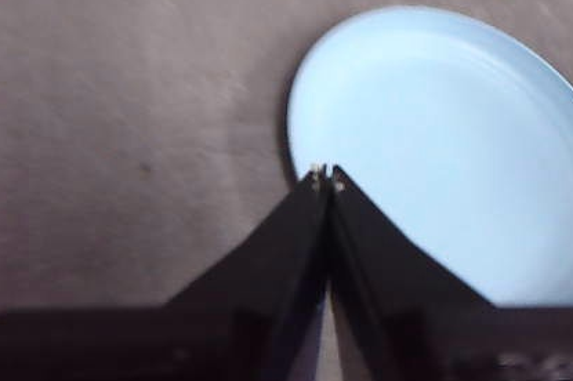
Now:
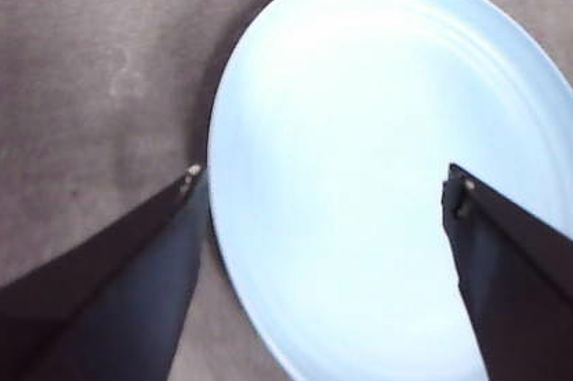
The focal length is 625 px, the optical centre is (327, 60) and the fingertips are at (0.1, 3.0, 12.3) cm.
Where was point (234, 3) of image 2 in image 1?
[304, 41]
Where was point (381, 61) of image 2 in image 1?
[419, 81]
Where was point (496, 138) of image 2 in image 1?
[520, 138]
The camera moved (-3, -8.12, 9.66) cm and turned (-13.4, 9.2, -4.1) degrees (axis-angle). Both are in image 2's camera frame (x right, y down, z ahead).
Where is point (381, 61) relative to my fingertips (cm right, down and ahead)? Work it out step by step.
Same point in image 1: (419, 81)
Lens distortion: small
Corrected for the turn = (419, 81) rotated by (13.4, -9.2, 4.1) degrees = (322, -63)
Parallax in y = -63 − 61 = -124 px
Pixels from centre = -63 − 60 = -123 px
Depth = (focal length × move down − pixels from centre × move ahead) / parallax = (625 × (-8.12) − (-123) × 9.66) / (-124) = (-5075 − (-1188.18)) / (-124) = -3886.82 / (-124) = 31.3 cm
Right of the camera = (x − centre x) × depth / focal length = (381 − 327) × 31.3 / 625 = 2.7 cm
Down from the camera = (y − centre y) × depth / focal length = (61 − 60) × 31.3 / 625 = 0.1 cm
From the fingertips = (right, down, depth) − fingertips = (2.7, 0.1, 31.3) − (0.1, 3.0, 12.3) = (2.6, -2.9, 19.0) cm
Between the fingers? no
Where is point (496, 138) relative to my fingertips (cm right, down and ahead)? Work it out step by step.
Same point in image 1: (520, 138)
Lens distortion: small
Corrected for the turn = (520, 138) rotated by (13.4, -9.2, 4.1) degrees = (413, 0)
Parallax in y = 0 − 138 = -138 px
Pixels from centre = 0 − 60 = -60 px
Depth = (focal length × move down − pixels from centre × move ahead) / parallax = (625 × (-8.12) − (-60) × 9.66) / (-138) = (-5075 − (-579.6)) / (-138) = -4495.4 / (-138) = 32.6 cm
Right of the camera = (x − centre x) × depth / focal length = (496 − 327) × 32.6 / 625 = 8.8 cm
Down from the camera = (y − centre y) × depth / focal length = (138 − 60) × 32.6 / 625 = 4.1 cm
From the fingertips = (right, down, depth) − fingertips = (8.8, 4.1, 32.6) − (0.1, 3.0, 12.3) = (8.7, 1.1, 20.3) cm
Between the fingers? no
